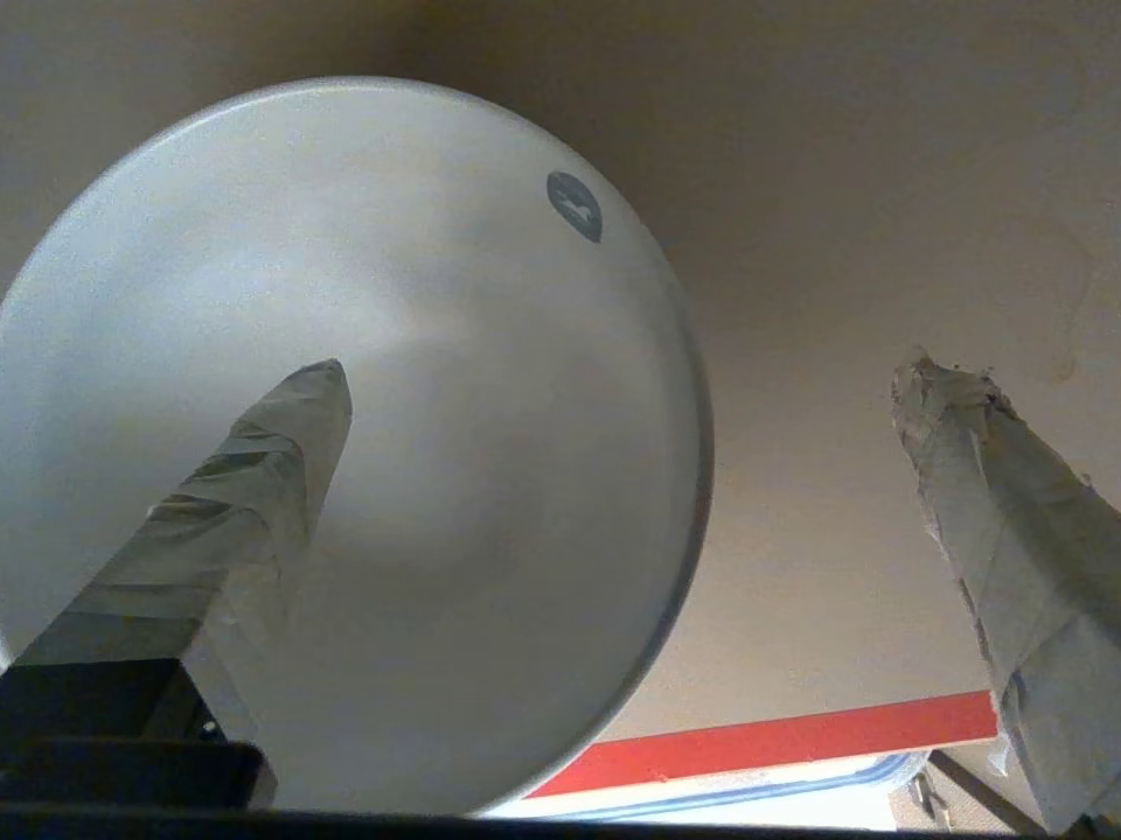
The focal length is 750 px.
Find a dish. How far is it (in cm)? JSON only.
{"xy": [473, 468], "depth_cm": 16.1}
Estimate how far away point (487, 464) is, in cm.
16.1
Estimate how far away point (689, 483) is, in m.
0.119
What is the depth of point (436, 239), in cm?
15.0
